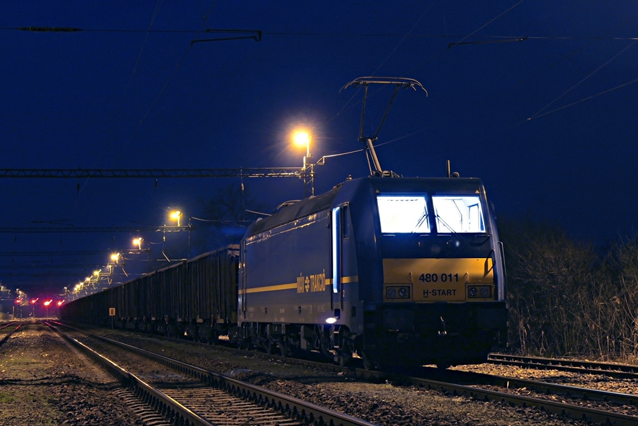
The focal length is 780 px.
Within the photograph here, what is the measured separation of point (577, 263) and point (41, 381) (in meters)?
13.3

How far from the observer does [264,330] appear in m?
20.5

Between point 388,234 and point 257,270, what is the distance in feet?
24.8

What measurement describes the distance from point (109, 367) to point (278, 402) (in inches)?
358

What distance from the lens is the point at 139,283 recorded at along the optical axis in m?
45.2

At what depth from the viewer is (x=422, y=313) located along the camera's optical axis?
12984 millimetres

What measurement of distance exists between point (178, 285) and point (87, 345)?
4.53m

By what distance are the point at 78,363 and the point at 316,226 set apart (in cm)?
951

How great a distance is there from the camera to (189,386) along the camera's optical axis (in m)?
14.3

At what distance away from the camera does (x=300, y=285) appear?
16.3 meters

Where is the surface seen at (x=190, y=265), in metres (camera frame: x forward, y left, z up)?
(31.48, 5.18, -2.13)

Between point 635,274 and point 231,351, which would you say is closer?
point 635,274

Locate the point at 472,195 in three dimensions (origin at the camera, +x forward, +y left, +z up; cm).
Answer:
(1391, -273, 32)

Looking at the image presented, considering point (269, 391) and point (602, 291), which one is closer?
point (269, 391)

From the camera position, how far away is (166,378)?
15812 mm

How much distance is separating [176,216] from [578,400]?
133ft

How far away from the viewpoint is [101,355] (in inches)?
971

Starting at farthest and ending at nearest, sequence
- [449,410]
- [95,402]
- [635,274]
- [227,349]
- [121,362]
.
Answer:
[227,349]
[121,362]
[635,274]
[95,402]
[449,410]

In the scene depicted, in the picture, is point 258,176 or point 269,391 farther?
point 258,176

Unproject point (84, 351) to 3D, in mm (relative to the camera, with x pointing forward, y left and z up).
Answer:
(26596, 7973, -4725)

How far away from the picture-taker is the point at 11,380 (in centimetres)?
1627

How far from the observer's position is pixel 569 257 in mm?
20350

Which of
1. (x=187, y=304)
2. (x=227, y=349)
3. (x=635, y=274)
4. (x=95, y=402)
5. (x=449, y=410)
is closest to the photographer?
(x=449, y=410)
